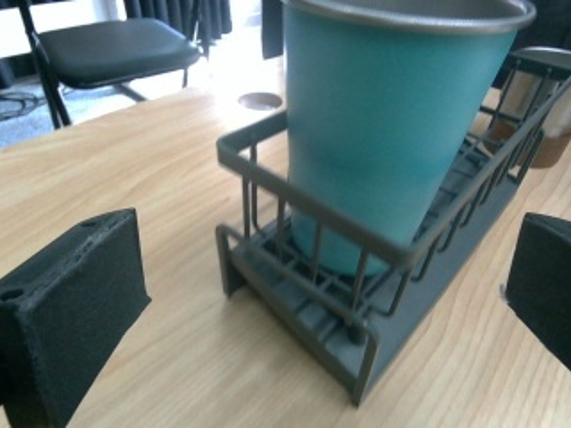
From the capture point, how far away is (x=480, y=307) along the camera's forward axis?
0.228 metres

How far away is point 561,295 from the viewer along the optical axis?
0.073 meters

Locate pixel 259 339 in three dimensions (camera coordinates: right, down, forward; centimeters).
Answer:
(-1.4, 6.7, 20.7)

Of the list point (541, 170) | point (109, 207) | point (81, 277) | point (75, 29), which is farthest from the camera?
point (75, 29)

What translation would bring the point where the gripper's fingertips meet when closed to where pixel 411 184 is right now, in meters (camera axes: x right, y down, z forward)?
(0.035, -0.018, 0.027)

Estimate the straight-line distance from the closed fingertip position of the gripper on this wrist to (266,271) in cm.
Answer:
8.7

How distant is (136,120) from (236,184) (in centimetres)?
15.0

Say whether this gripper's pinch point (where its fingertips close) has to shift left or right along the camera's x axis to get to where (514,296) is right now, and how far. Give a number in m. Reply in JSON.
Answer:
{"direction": "right", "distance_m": 0.041}

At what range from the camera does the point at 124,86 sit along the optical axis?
1.849 m

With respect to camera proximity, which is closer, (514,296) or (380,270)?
(514,296)

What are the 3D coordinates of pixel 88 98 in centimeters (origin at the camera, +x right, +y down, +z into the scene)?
(-90.9, -53.2, 178.7)

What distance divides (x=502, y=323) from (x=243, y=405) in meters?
0.152

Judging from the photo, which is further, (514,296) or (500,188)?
(500,188)

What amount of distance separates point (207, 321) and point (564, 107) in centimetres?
32.5

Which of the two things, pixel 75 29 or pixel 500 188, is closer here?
pixel 500 188

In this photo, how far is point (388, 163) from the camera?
0.132m

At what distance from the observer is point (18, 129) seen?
154.4 centimetres

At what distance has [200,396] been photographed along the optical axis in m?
0.182

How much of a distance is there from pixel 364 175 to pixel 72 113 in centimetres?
185.4

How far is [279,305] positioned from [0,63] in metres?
2.117

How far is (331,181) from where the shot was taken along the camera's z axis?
0.147 meters

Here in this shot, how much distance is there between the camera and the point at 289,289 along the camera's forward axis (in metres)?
0.192

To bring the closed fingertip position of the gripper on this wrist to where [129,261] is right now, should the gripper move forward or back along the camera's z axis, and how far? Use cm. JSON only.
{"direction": "back", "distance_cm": 3.3}

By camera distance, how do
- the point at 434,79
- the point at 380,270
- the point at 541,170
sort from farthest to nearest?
the point at 541,170
the point at 380,270
the point at 434,79

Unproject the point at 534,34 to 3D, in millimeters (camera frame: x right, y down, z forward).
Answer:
(688, -496, 1055)

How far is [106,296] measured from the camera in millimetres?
73

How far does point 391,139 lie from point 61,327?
10.4cm
